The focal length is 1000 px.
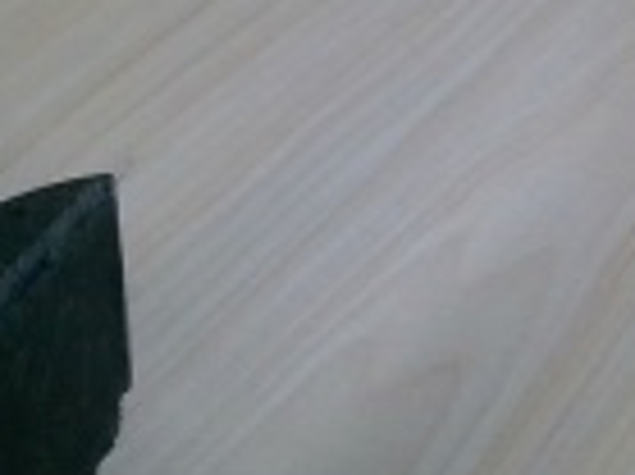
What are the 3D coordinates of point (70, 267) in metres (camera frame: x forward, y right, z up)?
(0.088, -0.021, -0.002)

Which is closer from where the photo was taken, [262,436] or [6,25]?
[262,436]

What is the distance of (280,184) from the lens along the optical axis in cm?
27.8

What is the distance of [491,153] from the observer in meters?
0.279

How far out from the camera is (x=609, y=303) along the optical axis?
25.5 centimetres

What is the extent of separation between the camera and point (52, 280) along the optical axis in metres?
0.085

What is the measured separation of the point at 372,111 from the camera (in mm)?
288

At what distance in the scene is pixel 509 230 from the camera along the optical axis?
0.876 feet

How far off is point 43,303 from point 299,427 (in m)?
0.168

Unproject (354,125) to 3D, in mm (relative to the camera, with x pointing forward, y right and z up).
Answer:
(286, 11, 33)

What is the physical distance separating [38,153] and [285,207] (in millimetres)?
73

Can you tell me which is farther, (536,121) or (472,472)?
(536,121)

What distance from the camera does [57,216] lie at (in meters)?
0.089

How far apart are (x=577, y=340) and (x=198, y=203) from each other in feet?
0.355

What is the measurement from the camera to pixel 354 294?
0.857 feet

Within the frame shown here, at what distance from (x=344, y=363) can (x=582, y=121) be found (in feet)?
0.328

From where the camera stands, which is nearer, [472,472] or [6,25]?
[472,472]

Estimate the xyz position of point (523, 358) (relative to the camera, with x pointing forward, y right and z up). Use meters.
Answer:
(0.250, 0.052, -0.030)

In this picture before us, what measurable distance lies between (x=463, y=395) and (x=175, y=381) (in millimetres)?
71

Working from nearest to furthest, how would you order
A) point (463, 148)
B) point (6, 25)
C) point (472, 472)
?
1. point (472, 472)
2. point (463, 148)
3. point (6, 25)

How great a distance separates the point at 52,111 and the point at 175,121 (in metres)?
0.036

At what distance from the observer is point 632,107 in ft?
0.929

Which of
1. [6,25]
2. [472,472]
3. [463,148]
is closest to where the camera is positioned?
[472,472]
